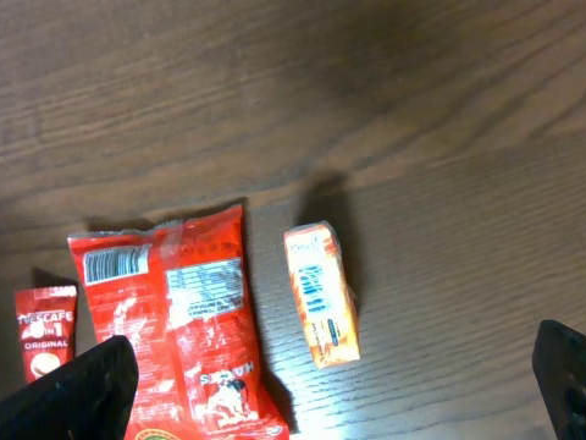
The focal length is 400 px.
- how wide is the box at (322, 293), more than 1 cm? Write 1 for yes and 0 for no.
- 1
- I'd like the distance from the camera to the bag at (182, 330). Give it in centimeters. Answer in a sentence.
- The bag at (182, 330) lies at roughly 23.4 cm from the camera.
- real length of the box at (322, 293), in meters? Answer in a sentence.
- Measured along its longest side, the box at (322, 293) is about 0.076 m.
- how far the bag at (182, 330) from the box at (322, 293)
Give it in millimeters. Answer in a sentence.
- The actual distance between the bag at (182, 330) and the box at (322, 293) is close to 91 mm.
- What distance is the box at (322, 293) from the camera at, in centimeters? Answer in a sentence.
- From the lens, the box at (322, 293) is about 20.8 cm away.
